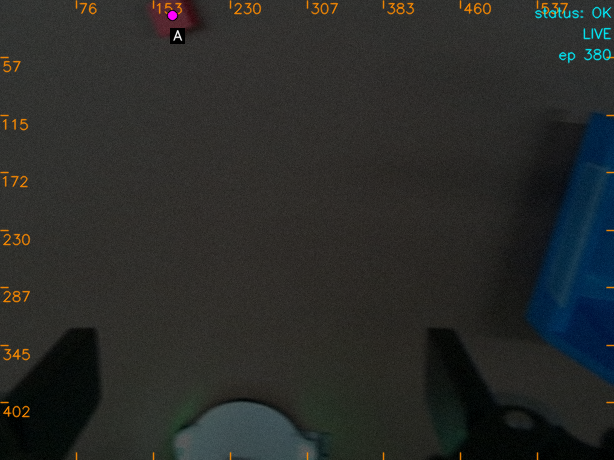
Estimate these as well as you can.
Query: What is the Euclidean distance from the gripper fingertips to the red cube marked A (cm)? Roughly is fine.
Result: 45 cm
